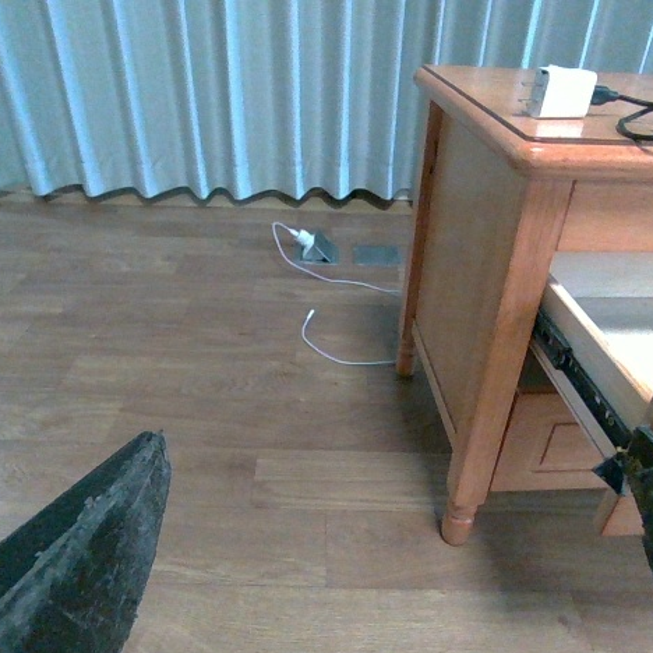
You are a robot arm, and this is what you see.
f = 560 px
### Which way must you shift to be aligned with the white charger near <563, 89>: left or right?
right

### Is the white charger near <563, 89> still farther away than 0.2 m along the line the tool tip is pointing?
yes

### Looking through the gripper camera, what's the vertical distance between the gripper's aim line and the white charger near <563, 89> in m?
up by 0.023 m

